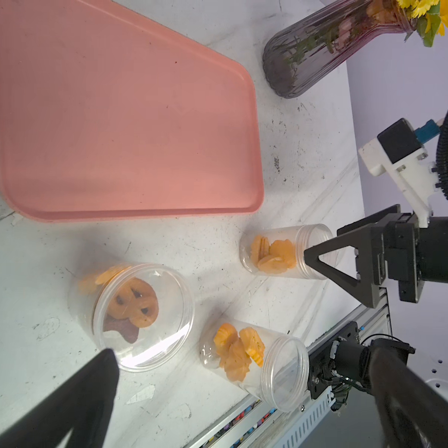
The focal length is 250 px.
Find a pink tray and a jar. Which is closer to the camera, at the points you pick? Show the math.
Pink tray: pixel (127, 122), depth ≈ 28.2 cm
Jar: pixel (269, 374), depth ≈ 24.3 cm
Depths: 24.3 < 28.2
Answer: jar
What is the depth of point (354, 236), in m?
0.223
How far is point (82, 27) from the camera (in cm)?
25.8
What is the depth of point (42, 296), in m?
0.223
